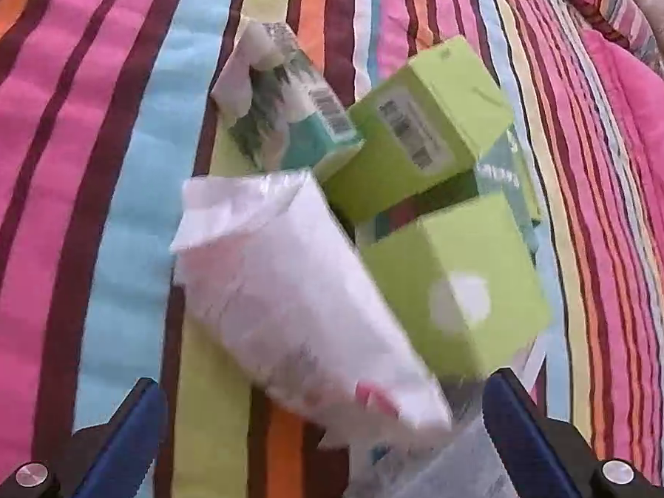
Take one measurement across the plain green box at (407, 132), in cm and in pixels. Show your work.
Real size ≈ 4.6 cm
Edge pixels: (373, 90), (445, 179)
Size in pixels = √((445 - 373)² + (179 - 90)²) = 114 px
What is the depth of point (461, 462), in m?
0.156
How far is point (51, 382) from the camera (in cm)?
13.6
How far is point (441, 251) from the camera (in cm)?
14.1
